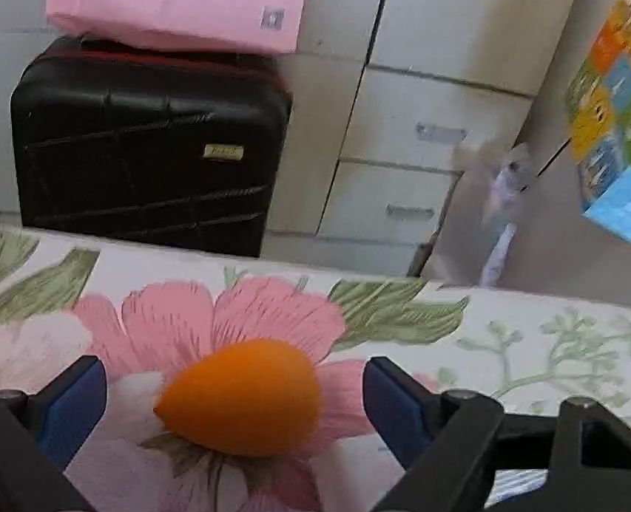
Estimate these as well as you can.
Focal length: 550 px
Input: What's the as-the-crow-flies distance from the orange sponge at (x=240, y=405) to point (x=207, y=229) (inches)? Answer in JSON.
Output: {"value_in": 23.0}
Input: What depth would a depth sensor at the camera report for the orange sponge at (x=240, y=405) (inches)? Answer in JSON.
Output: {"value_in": 6.6}
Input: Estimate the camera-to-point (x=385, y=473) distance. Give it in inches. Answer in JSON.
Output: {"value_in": 7.0}
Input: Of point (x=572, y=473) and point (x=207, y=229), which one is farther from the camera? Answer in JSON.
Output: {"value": "point (x=207, y=229)"}
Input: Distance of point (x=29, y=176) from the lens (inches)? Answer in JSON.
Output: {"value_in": 25.2}
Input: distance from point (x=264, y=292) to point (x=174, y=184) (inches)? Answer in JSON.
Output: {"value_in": 18.6}
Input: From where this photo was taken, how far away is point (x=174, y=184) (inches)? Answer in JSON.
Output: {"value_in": 26.6}
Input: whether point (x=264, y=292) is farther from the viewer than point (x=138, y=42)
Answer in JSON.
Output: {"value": false}
